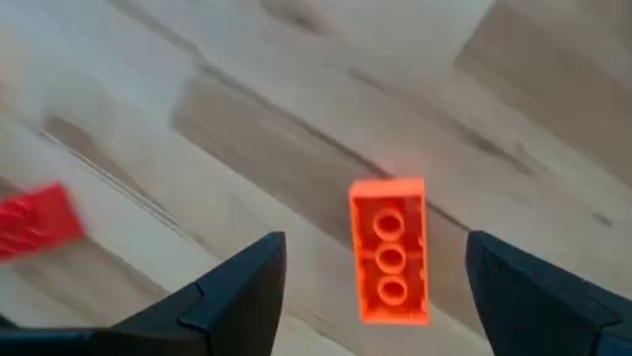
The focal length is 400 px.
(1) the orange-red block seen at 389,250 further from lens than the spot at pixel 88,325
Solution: nope
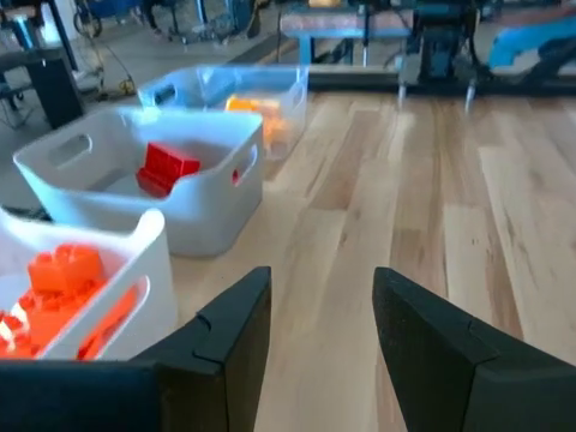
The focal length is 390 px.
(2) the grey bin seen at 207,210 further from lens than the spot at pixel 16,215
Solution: nope
